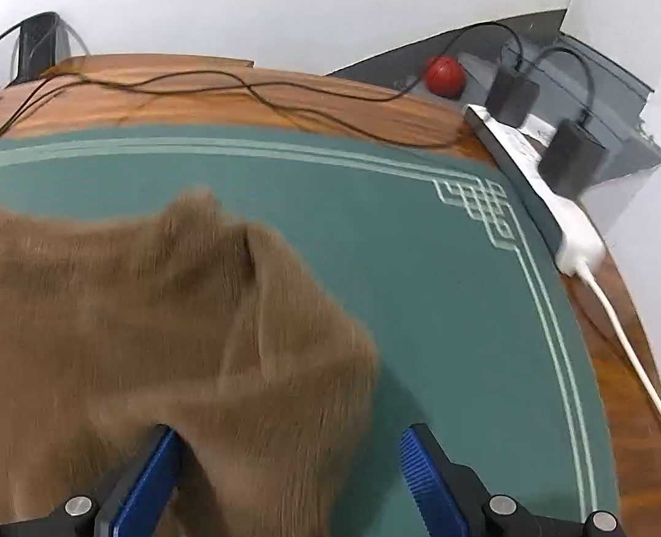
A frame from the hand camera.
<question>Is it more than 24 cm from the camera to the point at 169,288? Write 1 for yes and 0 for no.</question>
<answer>0</answer>
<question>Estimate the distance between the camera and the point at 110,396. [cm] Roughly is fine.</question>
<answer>13 cm</answer>
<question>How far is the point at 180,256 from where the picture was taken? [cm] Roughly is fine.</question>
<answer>17 cm</answer>
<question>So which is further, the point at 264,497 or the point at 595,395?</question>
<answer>the point at 595,395</answer>
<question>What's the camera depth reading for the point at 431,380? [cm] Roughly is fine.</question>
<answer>18 cm</answer>
